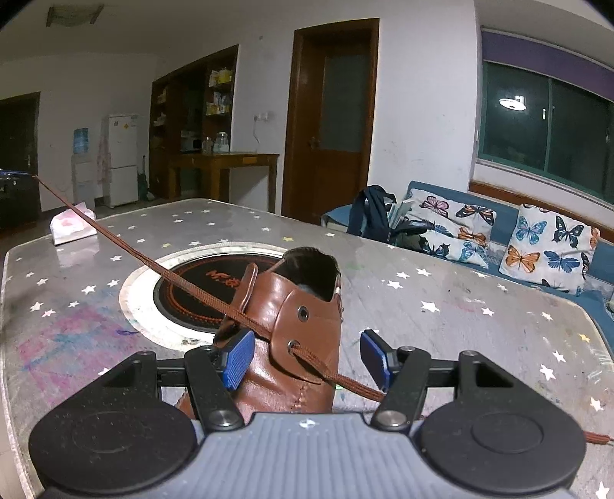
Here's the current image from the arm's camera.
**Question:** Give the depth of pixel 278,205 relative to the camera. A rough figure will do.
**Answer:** Estimated at 277 cm.

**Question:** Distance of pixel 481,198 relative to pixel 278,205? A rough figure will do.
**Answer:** The distance is about 187 cm.

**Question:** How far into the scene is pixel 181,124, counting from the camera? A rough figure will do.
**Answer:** About 374 cm.

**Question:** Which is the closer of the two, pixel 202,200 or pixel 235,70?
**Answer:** Going with pixel 202,200.

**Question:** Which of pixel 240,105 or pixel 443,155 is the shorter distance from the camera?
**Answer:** It looks like pixel 443,155 is nearer.

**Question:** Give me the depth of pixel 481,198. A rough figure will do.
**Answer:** Estimated at 154 cm.

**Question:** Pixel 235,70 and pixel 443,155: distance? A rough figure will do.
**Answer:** 236 cm or so.

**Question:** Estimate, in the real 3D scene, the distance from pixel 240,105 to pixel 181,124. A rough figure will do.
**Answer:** They're about 173 cm apart.

